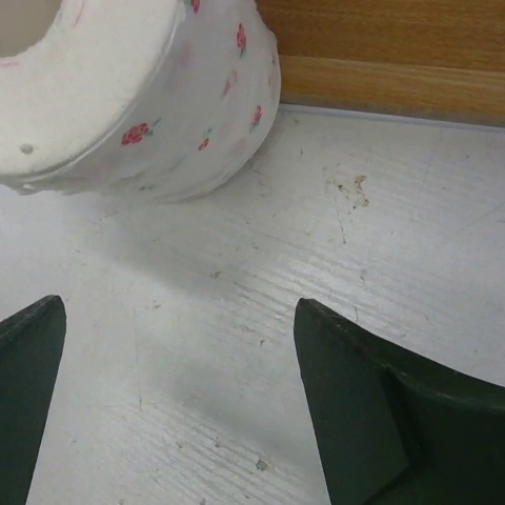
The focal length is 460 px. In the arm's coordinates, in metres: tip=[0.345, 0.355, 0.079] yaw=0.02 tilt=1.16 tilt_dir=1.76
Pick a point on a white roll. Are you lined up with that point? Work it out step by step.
White roll: at (106, 97)
Going straight down, the gripper lands at: (231, 326)
Error right in the picture ≈ -0.001 m
Error up in the picture ≈ 0.048 m
Picture right, in the arm's axes = (cos(yaw), sin(yaw)) = (cos(0.02), sin(0.02)) = (1.000, 0.020)
Picture up, in the arm's axes = (-sin(yaw), cos(yaw)) = (-0.020, 1.000)
Move = error right × picture right + error up × picture up = -0.001 × (1.000, 0.020) + 0.048 × (-0.020, 1.000) = (-0.002, 0.048) m
Goal = tip + move = (0.345, 0.355) + (-0.002, 0.048) = (0.343, 0.403) m
Distance to move = √((-0.002)² + 0.048²) = 0.048 m
Lined up (within 0.02 m)? 0.048 ≥ 0.02, so no
